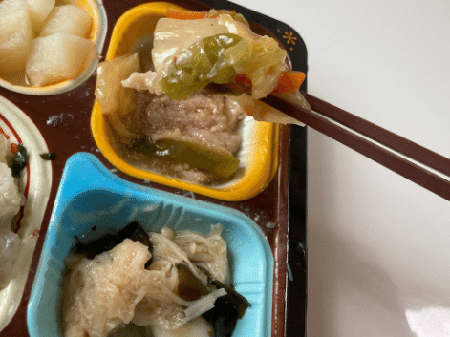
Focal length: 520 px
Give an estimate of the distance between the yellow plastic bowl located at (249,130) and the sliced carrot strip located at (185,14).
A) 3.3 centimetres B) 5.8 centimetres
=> B)
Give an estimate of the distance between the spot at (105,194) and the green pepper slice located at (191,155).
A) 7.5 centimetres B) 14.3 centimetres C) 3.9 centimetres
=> C)
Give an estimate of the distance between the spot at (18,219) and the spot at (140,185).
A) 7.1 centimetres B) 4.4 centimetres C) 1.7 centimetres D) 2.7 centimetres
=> B)
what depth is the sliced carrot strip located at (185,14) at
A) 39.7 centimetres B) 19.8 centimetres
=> B)
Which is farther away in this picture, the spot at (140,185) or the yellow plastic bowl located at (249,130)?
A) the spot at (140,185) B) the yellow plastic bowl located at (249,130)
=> B)
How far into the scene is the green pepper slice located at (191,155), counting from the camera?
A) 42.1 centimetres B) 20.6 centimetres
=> B)
